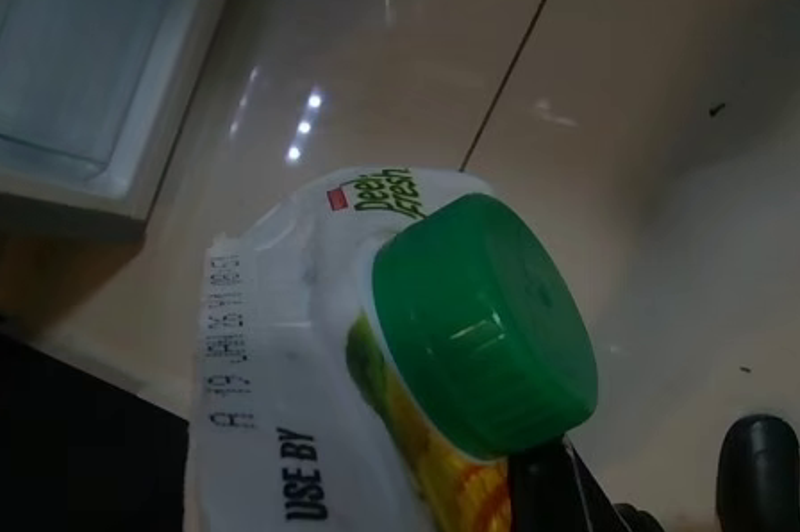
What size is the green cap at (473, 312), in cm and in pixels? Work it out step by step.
Physical size ≈ 2.7 cm
Endpoints: (423, 219), (544, 442)
Size in pixels = √((544 - 423)² + (442 - 219)²) = 254 px
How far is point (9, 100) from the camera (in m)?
0.440
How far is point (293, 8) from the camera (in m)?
0.634
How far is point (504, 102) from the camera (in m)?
0.644
